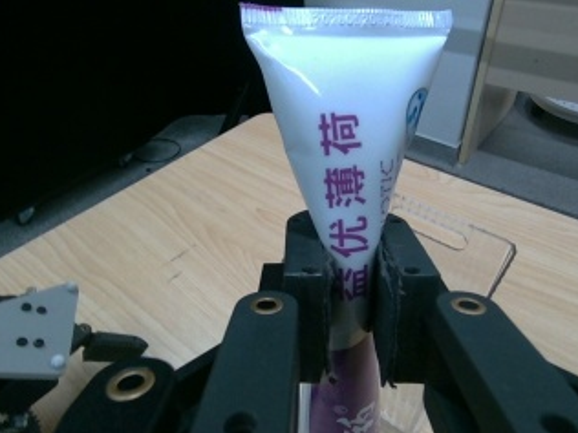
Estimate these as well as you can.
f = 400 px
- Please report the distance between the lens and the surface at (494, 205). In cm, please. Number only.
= 42.0
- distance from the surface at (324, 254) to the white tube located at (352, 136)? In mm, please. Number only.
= 25
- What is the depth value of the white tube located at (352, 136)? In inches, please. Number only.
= 3.0
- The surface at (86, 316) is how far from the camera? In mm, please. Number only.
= 355
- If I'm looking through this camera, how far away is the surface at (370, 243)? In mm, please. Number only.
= 85
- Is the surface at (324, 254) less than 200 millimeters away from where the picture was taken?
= Yes
